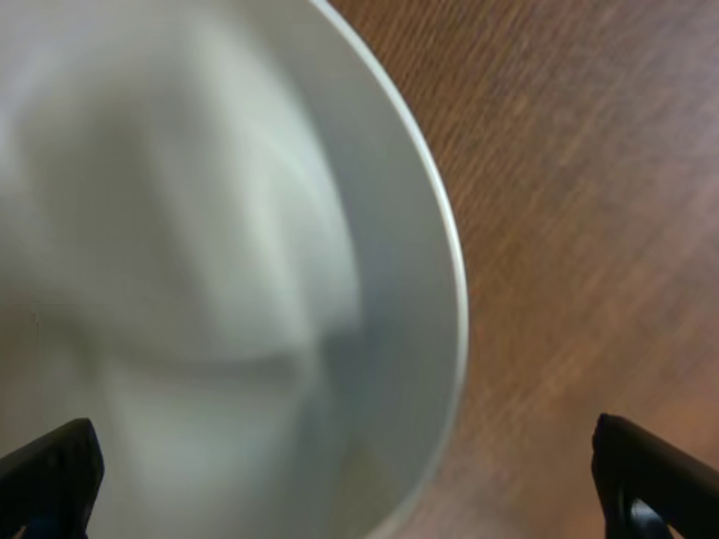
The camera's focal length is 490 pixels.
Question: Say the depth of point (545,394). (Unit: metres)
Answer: 0.160

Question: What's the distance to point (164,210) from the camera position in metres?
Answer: 0.168

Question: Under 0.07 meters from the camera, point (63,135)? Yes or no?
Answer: no

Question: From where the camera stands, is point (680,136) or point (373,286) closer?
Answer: point (680,136)

